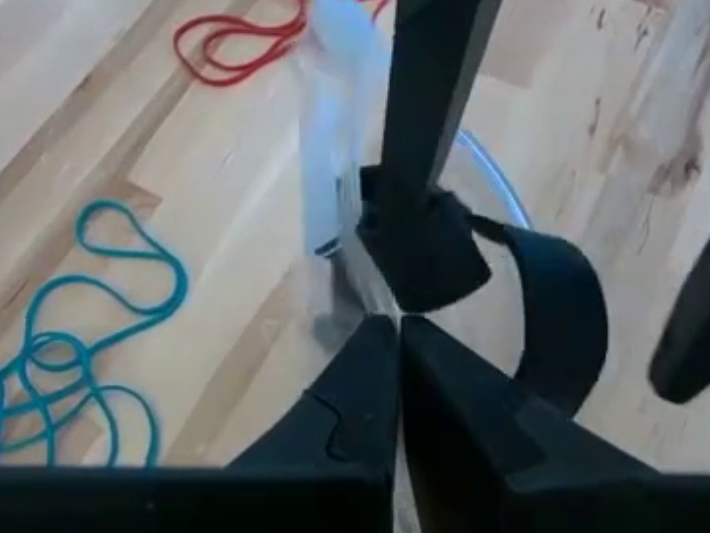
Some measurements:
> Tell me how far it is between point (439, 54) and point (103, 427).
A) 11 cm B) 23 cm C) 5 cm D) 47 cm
B) 23 cm
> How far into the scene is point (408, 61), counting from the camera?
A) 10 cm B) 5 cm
A) 10 cm
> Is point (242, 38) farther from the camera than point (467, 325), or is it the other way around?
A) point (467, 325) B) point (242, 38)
B) point (242, 38)
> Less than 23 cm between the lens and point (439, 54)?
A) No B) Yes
B) Yes
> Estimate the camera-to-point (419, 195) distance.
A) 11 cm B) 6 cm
A) 11 cm
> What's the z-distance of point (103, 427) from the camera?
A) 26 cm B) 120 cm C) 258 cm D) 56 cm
A) 26 cm
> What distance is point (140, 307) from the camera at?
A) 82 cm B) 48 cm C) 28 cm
C) 28 cm
